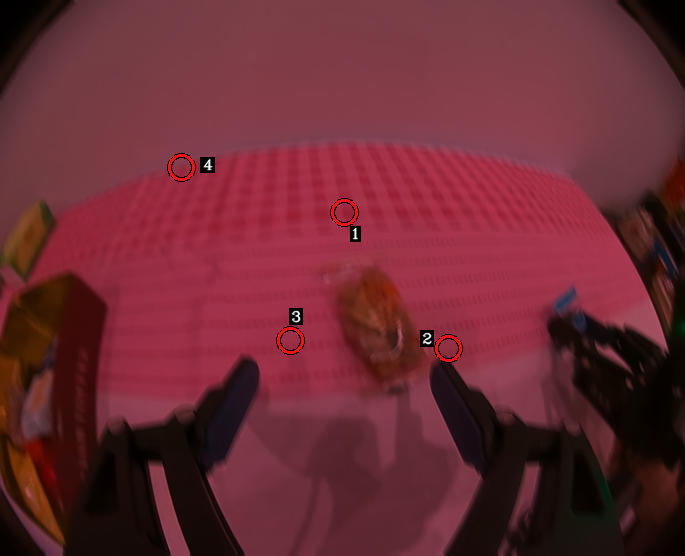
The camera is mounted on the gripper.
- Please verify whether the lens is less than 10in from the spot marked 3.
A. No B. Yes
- B. Yes
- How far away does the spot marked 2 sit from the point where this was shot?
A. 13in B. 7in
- B. 7in
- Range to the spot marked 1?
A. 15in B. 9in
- B. 9in
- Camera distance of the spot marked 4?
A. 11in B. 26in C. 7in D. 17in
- A. 11in
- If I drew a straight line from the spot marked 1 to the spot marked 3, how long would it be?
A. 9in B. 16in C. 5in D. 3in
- C. 5in
